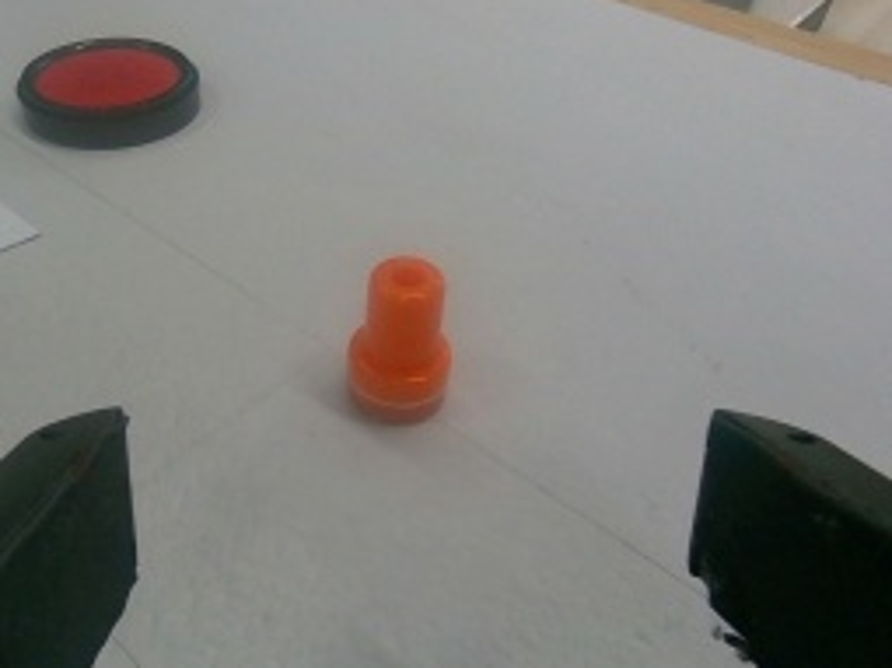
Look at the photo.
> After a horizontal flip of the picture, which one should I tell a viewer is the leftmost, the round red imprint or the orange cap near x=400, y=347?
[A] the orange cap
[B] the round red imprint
A
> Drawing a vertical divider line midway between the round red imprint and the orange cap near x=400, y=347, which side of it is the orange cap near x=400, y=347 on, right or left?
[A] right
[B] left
A
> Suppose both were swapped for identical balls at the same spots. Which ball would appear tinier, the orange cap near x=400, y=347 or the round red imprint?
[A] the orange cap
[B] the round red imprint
B
